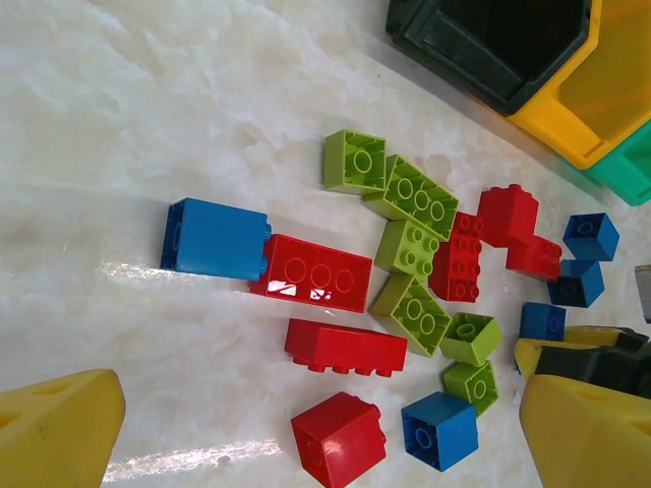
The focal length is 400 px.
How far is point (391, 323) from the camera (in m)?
0.25
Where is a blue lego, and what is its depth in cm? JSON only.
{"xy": [214, 239], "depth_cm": 17.3}
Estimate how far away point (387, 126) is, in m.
0.27
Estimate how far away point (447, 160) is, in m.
0.30
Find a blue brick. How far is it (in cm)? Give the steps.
Pixel: (591, 238)
Edge pixels: (564, 237), (618, 237)
Size in pixels = 618 - 564 = 54 px
True size: about 5.1 cm
Depth = focal length * true size / size in pixels = 400 * 5.1 / 54 = 37.8 cm
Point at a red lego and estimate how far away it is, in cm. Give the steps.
Pixel: (340, 437)
Edge pixels: (301, 462), (378, 419)
Size in pixels = sqrt((378 - 301)^2 + (462 - 419)^2) = 88 px
True size: about 5.0 cm
Depth = focal length * true size / size in pixels = 400 * 5.0 / 88 = 22.7 cm
